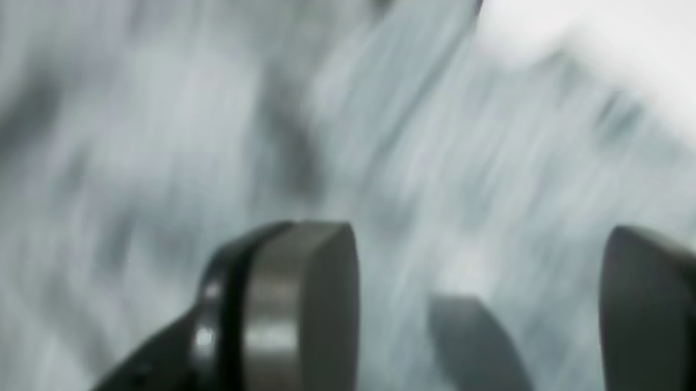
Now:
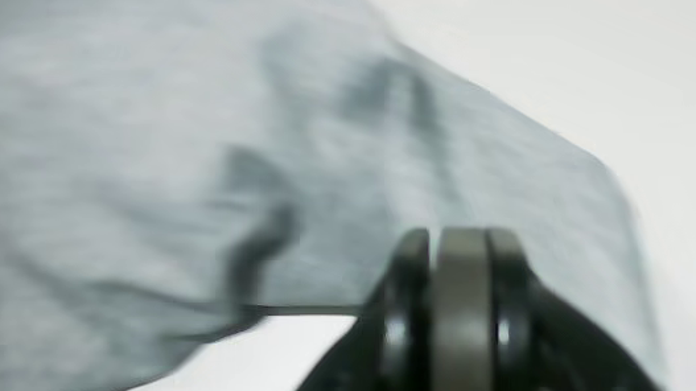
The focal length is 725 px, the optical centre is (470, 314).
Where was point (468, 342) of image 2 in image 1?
moved
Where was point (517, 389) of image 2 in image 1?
on the gripper
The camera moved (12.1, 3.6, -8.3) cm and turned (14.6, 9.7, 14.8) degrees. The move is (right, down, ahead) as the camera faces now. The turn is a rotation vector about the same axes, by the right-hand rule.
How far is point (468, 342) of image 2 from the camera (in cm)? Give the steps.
Same point in image 1: it moved, so can't triangulate
Estimated depth: about 9.4 cm
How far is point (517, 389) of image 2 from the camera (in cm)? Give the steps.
Same point in image 1: it moves with the camera, so can't triangulate
Estimated depth: about 9.5 cm
